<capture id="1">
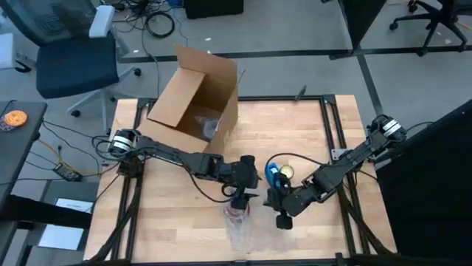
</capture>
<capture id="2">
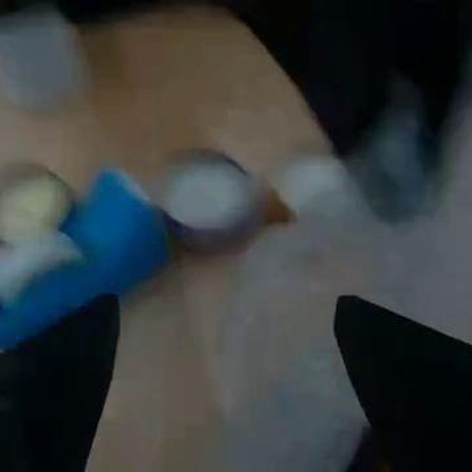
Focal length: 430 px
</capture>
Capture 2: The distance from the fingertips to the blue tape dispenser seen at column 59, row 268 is 15.0 centimetres.
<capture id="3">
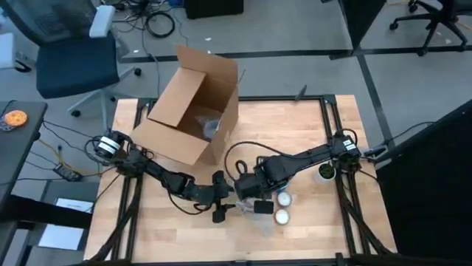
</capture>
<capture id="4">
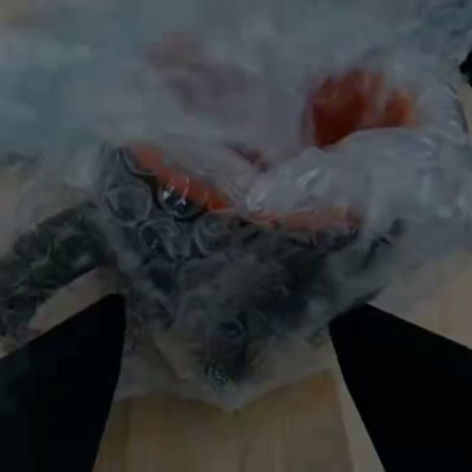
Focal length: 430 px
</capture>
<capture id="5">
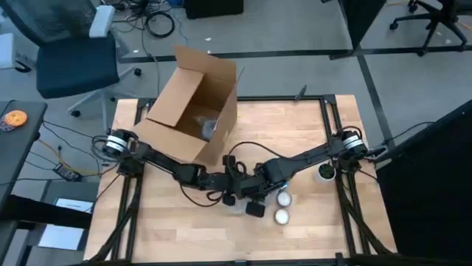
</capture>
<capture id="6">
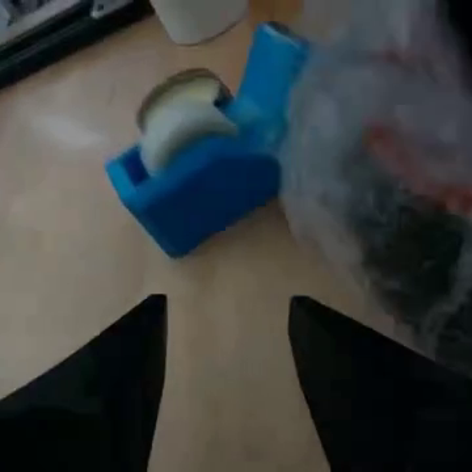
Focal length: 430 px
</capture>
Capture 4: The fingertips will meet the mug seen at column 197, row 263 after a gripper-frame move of 0.8 centimetres left, 1.9 centimetres up and 1.1 centimetres back.
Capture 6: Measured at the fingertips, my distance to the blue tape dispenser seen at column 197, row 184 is 11.8 centimetres.
